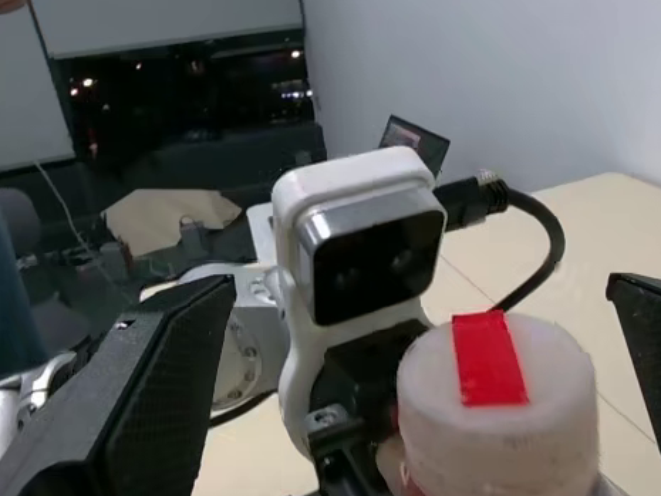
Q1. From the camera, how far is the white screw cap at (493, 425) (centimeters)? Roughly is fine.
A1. approx. 9 centimeters

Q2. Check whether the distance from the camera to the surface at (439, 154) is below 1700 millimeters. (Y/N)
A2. Y

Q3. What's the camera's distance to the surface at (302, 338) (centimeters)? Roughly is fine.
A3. approx. 17 centimeters

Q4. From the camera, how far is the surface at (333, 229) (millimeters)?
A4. approx. 146 millimeters

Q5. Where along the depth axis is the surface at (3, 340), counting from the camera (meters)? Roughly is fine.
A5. approx. 0.96 meters

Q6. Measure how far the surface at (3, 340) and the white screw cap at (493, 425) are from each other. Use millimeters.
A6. approx. 1040 millimeters

